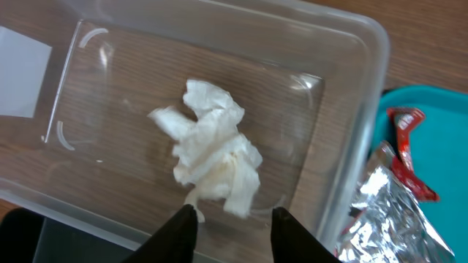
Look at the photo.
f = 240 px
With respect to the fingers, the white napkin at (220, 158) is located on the left.
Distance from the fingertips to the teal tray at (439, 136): 23.3 cm.
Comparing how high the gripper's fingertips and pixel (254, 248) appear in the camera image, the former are higher.
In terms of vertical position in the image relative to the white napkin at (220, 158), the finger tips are further down.
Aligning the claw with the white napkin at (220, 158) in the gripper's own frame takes 1.2 cm to the left and 3.5 cm down.
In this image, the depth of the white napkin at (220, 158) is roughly 20.0 cm.
